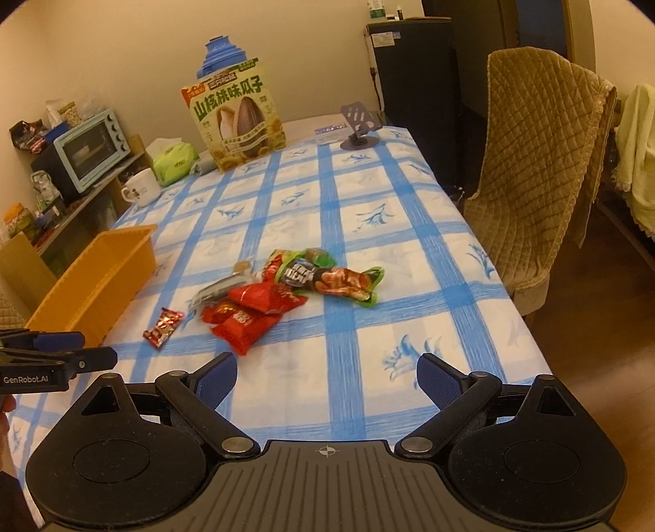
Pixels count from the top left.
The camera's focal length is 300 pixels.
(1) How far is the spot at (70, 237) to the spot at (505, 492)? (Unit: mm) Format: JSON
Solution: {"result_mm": 1773}
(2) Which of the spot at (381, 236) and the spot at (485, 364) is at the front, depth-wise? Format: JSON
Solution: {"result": "spot at (485, 364)"}
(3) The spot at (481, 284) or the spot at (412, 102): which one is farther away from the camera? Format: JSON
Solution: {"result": "spot at (412, 102)"}
